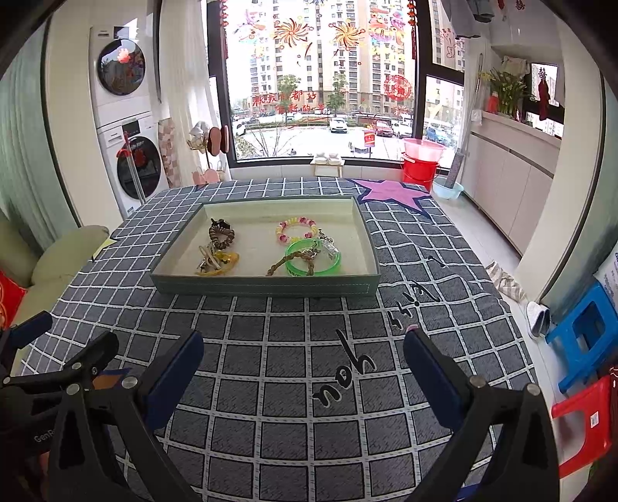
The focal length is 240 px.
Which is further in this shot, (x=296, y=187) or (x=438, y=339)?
(x=296, y=187)

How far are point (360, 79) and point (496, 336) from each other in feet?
7.065

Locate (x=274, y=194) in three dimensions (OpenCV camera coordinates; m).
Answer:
(-0.064, -0.155, 0.514)

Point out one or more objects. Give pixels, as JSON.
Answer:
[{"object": "yellow band", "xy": [220, 262]}, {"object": "brown braided cord", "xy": [281, 262]}]

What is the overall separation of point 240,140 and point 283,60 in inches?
35.08

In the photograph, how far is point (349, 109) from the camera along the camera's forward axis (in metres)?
1.749

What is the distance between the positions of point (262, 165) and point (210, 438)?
2.231 m

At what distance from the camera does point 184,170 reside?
183.4cm

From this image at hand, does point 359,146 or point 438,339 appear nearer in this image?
point 438,339

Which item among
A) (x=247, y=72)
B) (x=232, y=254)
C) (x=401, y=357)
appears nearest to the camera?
(x=401, y=357)

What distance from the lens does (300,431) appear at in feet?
0.530

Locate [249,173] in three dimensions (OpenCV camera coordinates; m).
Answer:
(-0.509, -0.870, 2.139)

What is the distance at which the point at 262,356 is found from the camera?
22.1cm

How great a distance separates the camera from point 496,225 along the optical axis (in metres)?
1.332

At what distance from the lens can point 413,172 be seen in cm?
169.6

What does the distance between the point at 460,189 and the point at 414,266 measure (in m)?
2.020

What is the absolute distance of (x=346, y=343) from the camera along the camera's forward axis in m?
0.229

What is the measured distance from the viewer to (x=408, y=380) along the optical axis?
0.621ft
